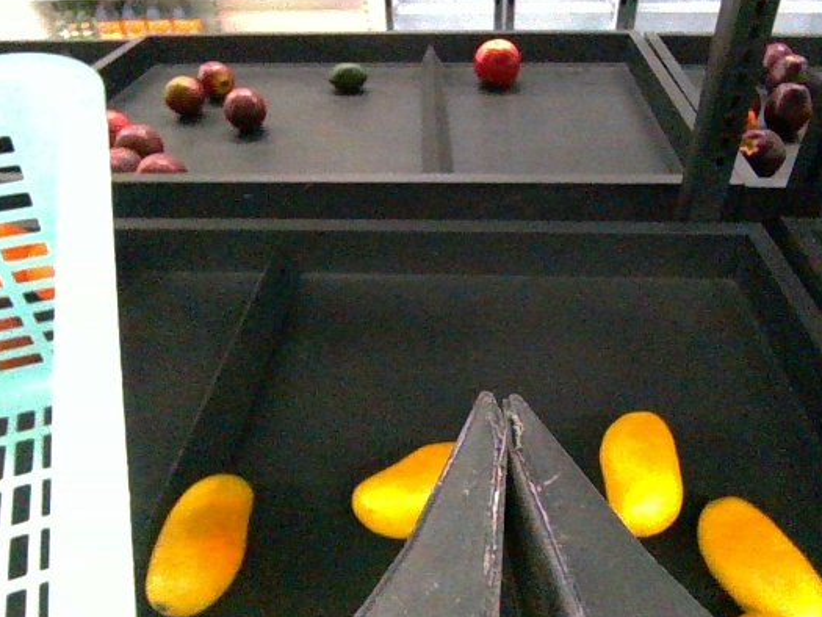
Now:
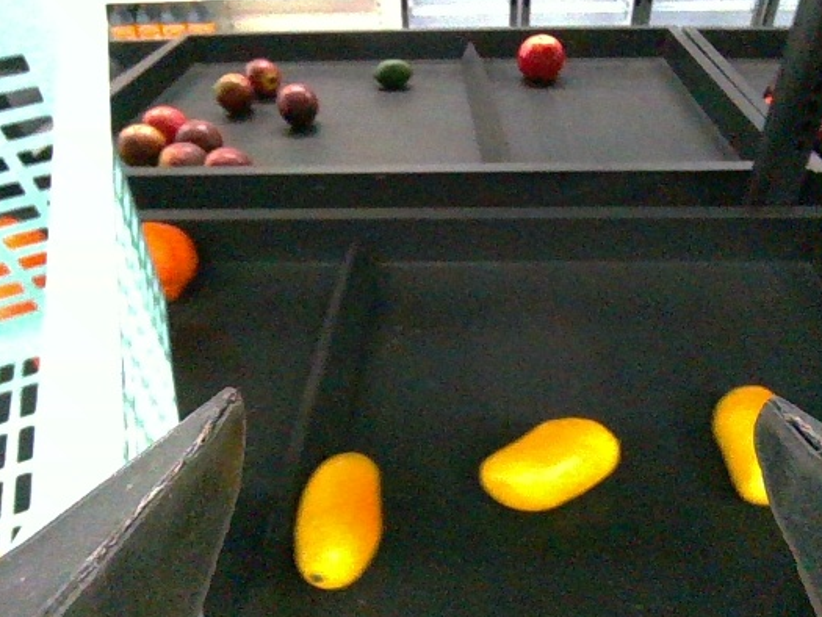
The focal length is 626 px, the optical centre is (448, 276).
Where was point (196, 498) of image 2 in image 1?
on the gripper
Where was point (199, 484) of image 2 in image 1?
on the gripper
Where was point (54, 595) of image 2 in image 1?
on the gripper
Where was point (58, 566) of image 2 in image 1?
on the gripper
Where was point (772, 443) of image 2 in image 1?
on the gripper
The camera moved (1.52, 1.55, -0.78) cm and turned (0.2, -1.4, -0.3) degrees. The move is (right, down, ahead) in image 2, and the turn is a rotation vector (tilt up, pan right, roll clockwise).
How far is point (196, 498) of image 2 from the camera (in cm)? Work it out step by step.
Match in image 1: it moves with the camera, so can't triangulate
Estimated depth ≈ 8.2 cm
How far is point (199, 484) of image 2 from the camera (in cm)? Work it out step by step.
Match in image 1: it moves with the camera, so can't triangulate
Estimated depth ≈ 8.3 cm
